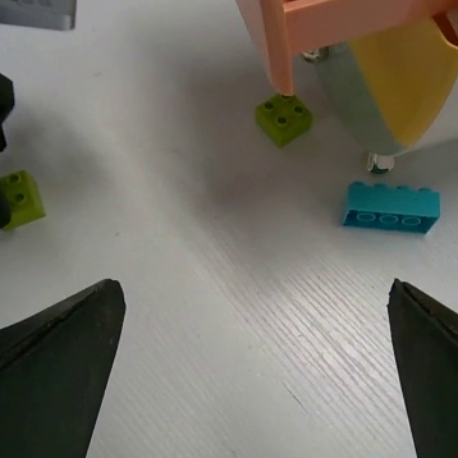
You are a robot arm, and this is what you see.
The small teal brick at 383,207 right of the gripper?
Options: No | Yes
Yes
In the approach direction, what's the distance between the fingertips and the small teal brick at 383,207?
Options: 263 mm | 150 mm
150 mm
